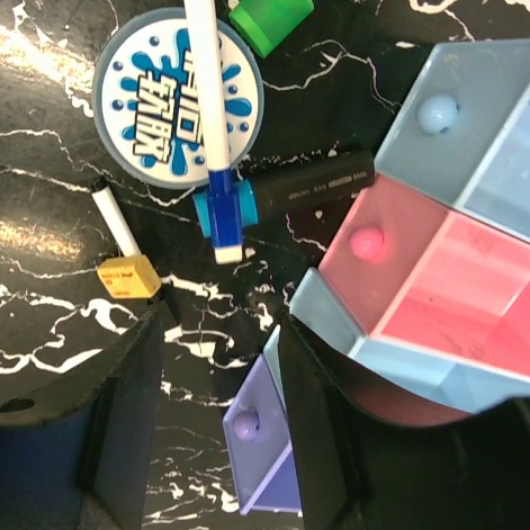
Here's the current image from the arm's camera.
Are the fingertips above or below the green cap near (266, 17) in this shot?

below

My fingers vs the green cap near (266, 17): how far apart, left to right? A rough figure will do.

right 2 cm

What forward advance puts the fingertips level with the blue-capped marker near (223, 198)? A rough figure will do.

around 5 cm

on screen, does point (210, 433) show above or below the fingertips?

below

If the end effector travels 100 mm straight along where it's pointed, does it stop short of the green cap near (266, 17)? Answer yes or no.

yes

